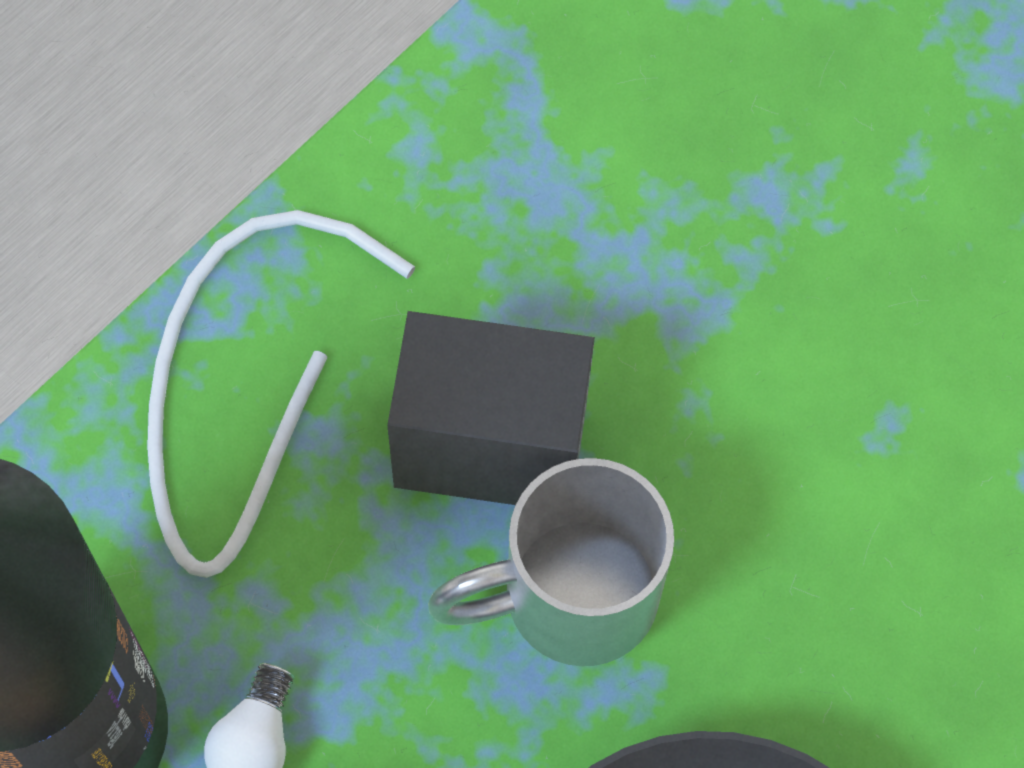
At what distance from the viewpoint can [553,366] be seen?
0.990m

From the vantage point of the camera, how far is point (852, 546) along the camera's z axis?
3.448 ft

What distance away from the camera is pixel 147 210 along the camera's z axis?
2022 millimetres

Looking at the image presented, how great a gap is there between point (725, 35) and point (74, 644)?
0.493m

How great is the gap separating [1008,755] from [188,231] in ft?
3.772

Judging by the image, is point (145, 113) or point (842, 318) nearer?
point (842, 318)

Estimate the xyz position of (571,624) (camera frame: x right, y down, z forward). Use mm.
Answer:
(24, 99, 968)

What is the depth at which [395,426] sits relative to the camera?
0.980m

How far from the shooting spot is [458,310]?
1.089 m

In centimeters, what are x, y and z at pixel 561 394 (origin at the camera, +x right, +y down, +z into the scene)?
(2.1, 0.4, 98.6)

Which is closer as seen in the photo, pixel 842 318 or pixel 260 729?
pixel 260 729

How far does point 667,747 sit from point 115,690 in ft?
0.756

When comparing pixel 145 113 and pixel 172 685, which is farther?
pixel 145 113

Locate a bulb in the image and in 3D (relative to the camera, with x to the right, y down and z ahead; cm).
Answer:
[252, 725], at (-10.9, 14.3, 98.6)

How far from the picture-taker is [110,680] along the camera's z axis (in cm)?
87.5

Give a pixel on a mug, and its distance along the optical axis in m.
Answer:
(577, 560), 1.043 m

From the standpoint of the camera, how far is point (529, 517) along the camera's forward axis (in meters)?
1.000

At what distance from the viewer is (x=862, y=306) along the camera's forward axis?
1.093m

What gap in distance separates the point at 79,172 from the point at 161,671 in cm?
107.7
